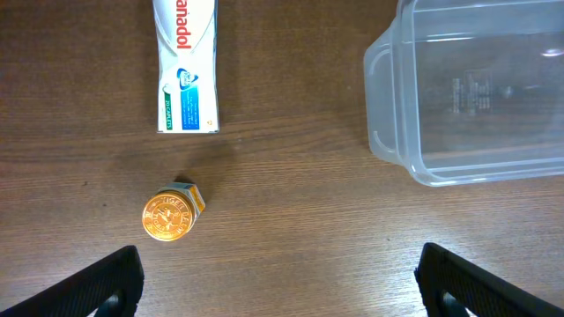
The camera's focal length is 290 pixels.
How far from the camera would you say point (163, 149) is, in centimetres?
26.8 cm

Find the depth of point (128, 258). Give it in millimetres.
87 mm

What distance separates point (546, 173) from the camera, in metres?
0.297 m

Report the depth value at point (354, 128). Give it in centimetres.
28.3 cm

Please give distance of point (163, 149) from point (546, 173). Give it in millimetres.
391 mm

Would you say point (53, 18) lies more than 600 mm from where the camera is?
no

